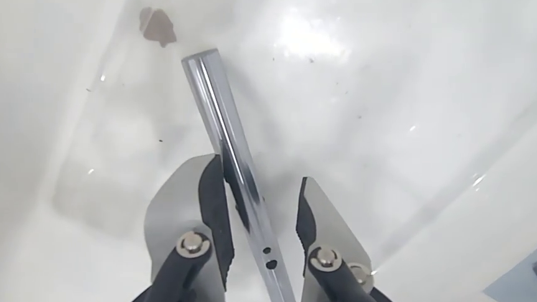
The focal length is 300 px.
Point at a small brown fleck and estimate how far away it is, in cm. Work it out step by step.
Position in the image: (157, 28)
Edges: (141, 34), (170, 19)
Size in the image = sqrt((170 - 141)^2 + (34 - 19)^2) = 33 px
Actual size ≈ 1.1 cm
Distance = focal length * actual size / size in the image = 300 * 1.1 / 33 = 10.0 cm
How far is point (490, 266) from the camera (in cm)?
17.3
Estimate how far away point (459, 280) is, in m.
0.178
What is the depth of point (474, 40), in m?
0.111
